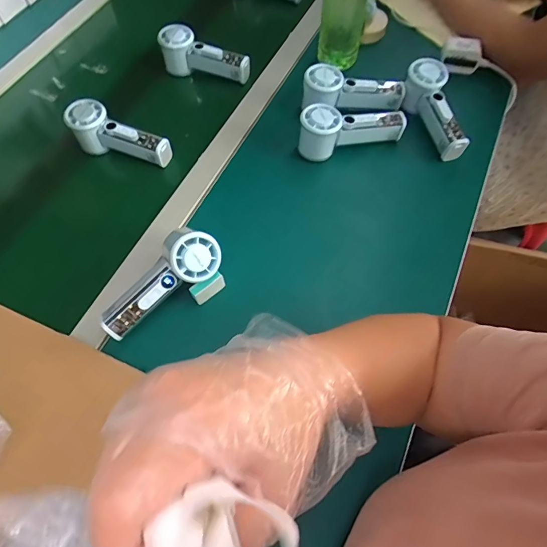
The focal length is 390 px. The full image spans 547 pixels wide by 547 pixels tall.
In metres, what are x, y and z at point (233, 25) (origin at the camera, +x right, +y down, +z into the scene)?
(-0.087, -0.532, 0.843)

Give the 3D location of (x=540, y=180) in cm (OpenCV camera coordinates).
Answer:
(51.7, -18.0, 76.1)

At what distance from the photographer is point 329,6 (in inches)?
22.74

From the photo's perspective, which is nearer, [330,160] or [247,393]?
[247,393]

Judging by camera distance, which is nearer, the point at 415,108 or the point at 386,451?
the point at 386,451

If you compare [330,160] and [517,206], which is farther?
[517,206]

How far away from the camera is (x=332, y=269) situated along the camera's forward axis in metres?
0.67

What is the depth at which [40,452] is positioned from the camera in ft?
1.28

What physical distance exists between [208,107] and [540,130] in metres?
0.61

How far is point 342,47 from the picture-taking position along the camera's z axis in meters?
0.63

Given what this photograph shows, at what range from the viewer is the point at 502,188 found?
81.3 centimetres

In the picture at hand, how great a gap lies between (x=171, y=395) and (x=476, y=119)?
0.75 metres

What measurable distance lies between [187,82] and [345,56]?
27.6cm

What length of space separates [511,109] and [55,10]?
3.081 feet

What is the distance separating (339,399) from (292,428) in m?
0.04

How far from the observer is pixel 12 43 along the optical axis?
0.79m

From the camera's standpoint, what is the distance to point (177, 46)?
0.63m

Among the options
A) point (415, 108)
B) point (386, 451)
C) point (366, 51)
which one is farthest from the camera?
point (366, 51)

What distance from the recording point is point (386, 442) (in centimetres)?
37.6

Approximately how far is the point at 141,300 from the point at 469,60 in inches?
24.49

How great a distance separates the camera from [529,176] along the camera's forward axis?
0.77 metres

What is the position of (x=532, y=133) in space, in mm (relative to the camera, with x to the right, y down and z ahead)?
(482, -261, 730)

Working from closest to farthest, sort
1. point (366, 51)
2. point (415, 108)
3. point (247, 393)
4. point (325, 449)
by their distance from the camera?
point (247, 393) < point (325, 449) < point (415, 108) < point (366, 51)
